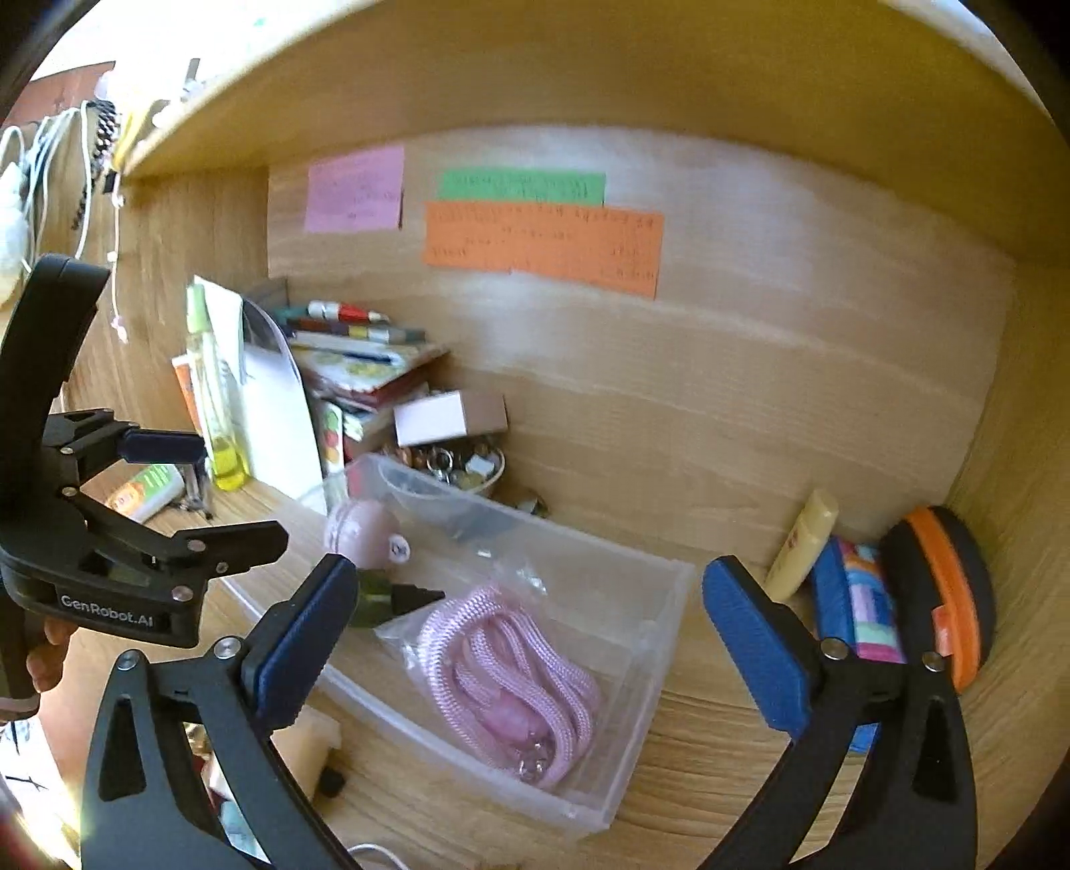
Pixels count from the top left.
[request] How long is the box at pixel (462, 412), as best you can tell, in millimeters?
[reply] It comes to about 98 mm.
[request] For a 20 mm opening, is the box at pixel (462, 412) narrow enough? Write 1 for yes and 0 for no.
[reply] 0
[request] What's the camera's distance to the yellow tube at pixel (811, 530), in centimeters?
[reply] Somewhere near 25.7 cm.
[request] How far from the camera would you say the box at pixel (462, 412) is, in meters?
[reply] That's 0.313 m.
